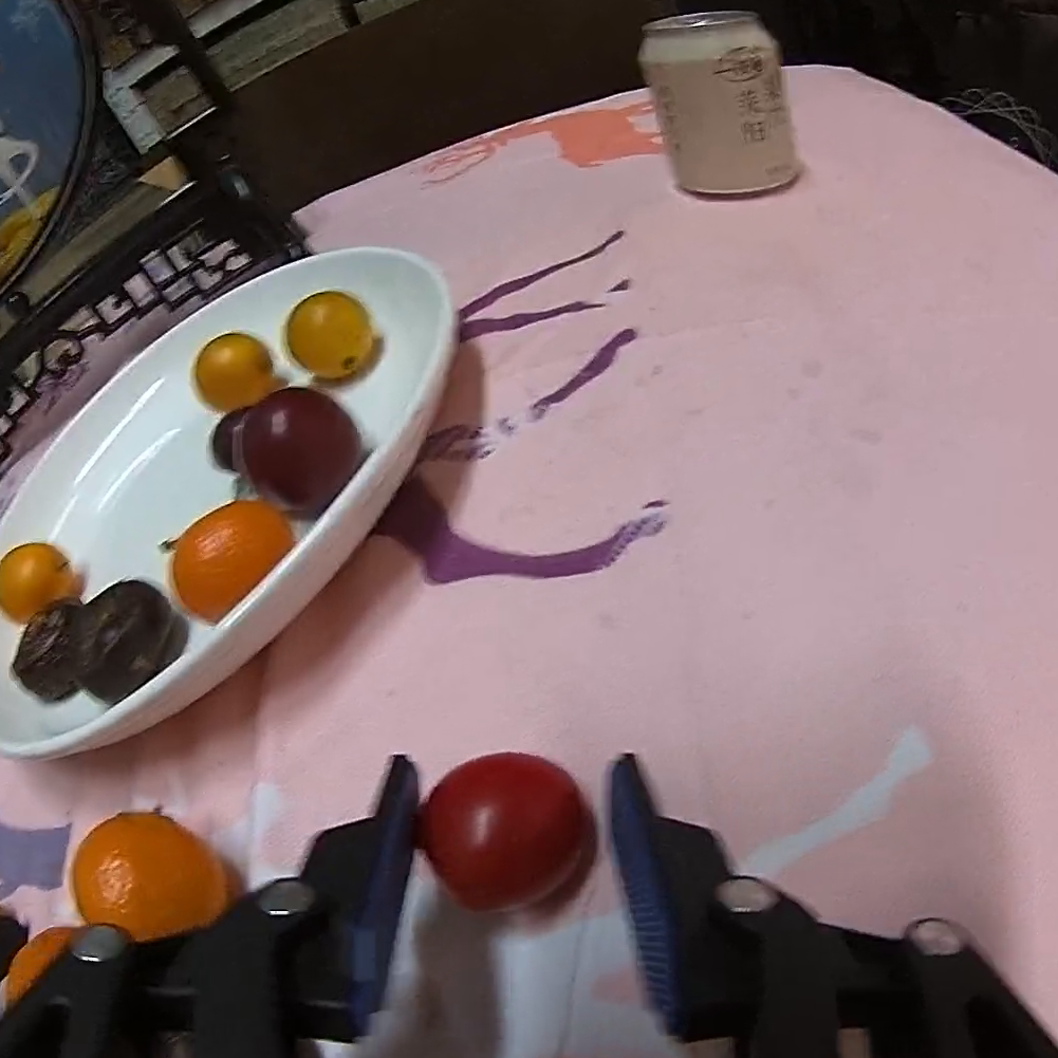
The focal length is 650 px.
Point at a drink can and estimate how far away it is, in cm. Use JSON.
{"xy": [724, 104], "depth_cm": 20.8}
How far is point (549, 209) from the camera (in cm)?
29.2
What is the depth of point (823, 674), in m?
0.126
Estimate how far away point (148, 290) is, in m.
0.367
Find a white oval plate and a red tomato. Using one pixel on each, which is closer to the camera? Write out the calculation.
White oval plate: pixel (412, 341), depth ≈ 22.4 cm
Red tomato: pixel (509, 828), depth ≈ 10.9 cm
Depths: 10.9 < 22.4
Closer: red tomato
